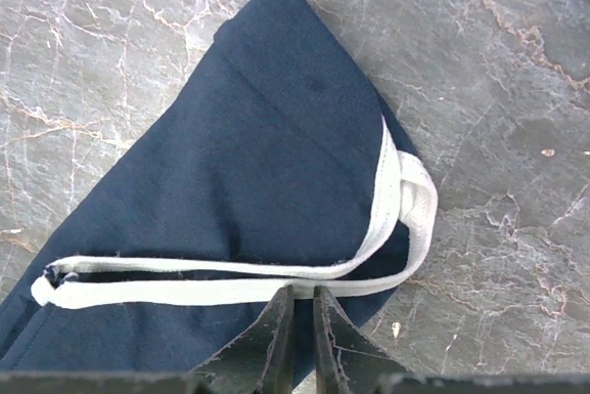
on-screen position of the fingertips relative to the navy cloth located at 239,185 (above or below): below
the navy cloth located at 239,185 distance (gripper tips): 42 mm
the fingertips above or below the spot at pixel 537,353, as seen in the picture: above
